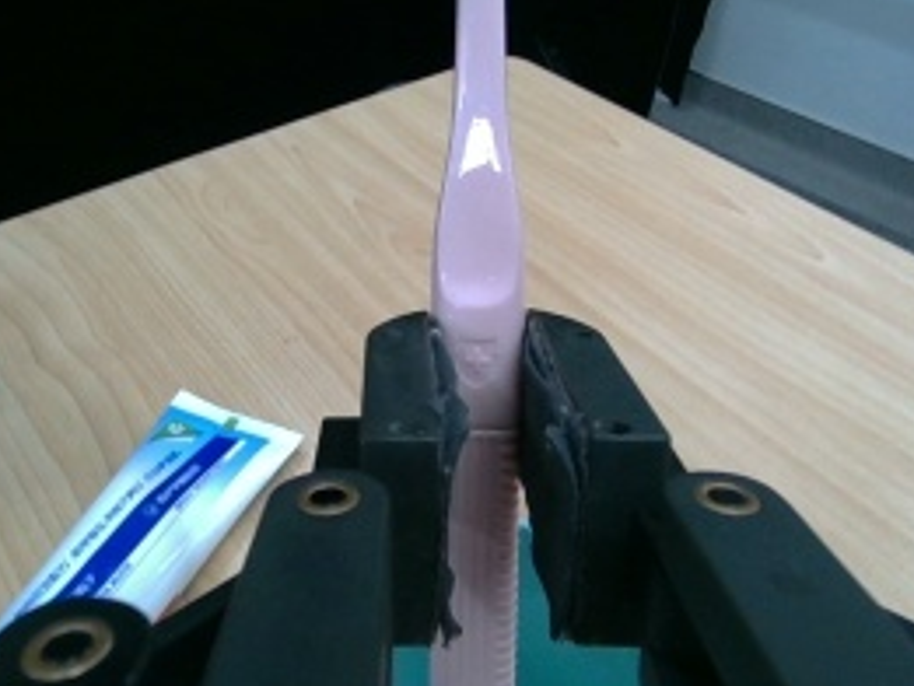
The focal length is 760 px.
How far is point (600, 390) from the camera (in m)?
0.084
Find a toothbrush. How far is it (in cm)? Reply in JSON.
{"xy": [478, 236], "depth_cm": 9.5}
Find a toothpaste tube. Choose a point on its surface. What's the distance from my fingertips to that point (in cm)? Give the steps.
Where the fingertips would meet: pixel (471, 390), depth ~ 11.2 cm
Toothpaste tube: pixel (138, 547), depth ~ 24.6 cm
Forward = object depth - fingertip depth = 24.6 - 11.2 = 13.4 cm
Right of the fingertips ~ -9.7 cm
Down from the fingertips ~ 6.1 cm
Distance = sqrt(forward**2 + right**2 + down**2) = sqrt(13.4**2 + (-9.7)**2 + 6.1**2) = 17.6 cm
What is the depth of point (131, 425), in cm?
31.9
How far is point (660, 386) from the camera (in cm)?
32.5
